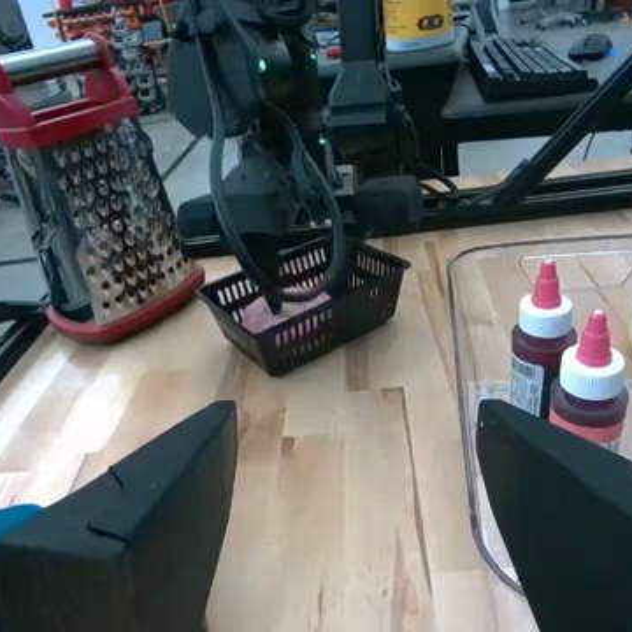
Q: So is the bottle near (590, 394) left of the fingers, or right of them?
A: Right
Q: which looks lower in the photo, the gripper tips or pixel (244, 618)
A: Pixel (244, 618)
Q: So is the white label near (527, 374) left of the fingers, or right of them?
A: Right
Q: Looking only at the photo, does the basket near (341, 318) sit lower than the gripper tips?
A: No
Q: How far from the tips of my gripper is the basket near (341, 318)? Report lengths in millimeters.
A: Approximately 346 mm
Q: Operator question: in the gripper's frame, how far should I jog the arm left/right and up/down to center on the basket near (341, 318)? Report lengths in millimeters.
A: Right: 15 mm, then down: 98 mm
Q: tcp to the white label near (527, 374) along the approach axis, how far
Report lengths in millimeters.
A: Approximately 195 mm
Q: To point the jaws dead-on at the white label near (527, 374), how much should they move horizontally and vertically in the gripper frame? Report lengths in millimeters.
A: Right: 113 mm, then down: 82 mm
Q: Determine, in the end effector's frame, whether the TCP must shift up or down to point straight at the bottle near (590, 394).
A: Down
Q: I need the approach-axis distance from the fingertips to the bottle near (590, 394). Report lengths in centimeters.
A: Approximately 13.6 cm
